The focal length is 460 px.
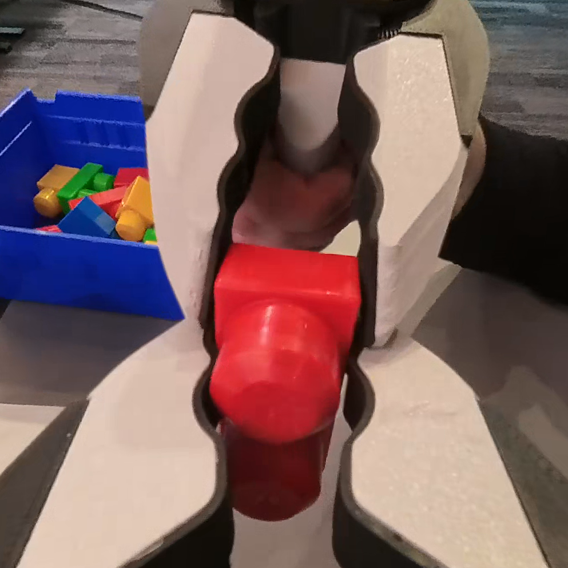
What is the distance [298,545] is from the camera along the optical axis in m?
0.289

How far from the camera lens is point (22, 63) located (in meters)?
2.675

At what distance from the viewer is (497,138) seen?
0.367 m

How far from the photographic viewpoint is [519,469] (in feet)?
0.240

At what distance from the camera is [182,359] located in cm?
10.2

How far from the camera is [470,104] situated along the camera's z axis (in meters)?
0.128

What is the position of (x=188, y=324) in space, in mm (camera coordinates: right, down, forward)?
(-24, 11, 115)

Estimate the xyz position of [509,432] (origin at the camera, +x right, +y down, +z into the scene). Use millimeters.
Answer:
(41, 28, 81)

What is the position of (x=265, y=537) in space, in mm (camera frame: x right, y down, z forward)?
(-13, 175, 292)

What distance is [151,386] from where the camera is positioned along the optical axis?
9.3 centimetres

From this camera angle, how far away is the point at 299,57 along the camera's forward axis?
16.2 centimetres

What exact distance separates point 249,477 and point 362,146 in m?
0.093

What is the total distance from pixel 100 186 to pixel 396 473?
519 millimetres

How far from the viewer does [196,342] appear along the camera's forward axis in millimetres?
108
